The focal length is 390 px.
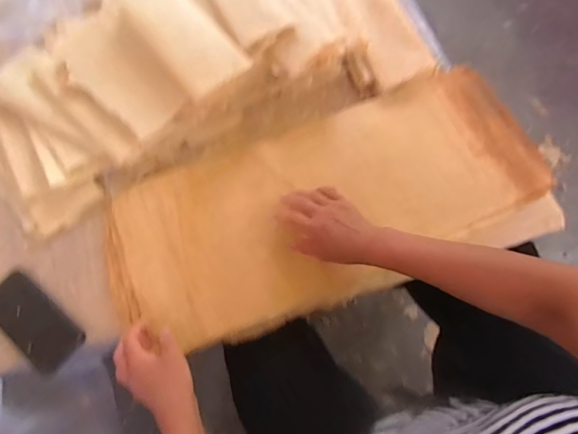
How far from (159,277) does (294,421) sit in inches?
11.49

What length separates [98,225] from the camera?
25.09 inches

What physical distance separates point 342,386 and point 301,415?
0.08 m

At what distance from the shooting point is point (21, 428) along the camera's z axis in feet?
1.88

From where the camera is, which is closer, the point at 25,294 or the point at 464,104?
the point at 25,294

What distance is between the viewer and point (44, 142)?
0.64 meters

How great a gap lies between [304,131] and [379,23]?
260 millimetres

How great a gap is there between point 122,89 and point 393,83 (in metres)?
0.48

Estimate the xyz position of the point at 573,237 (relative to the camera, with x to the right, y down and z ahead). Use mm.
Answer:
(834, 57, 1176)

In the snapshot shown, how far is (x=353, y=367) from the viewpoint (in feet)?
3.50

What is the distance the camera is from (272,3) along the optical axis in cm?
65.6

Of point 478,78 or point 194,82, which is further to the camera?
point 478,78

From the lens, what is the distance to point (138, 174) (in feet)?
2.16

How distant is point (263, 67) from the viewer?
0.64m

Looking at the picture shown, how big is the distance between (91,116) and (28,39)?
0.29 metres

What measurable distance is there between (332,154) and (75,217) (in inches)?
17.58

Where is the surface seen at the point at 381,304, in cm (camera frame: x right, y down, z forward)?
(24.8, 23.3, 107.1)

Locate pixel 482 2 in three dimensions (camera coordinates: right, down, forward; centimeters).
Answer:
(73.1, -81.8, 145.0)

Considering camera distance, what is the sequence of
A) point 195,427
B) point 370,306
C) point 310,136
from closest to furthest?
point 195,427 < point 310,136 < point 370,306

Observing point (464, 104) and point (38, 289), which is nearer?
point (38, 289)

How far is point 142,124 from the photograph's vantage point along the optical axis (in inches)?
24.09

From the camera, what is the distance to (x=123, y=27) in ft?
2.15

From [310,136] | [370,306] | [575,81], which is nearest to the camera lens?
[310,136]
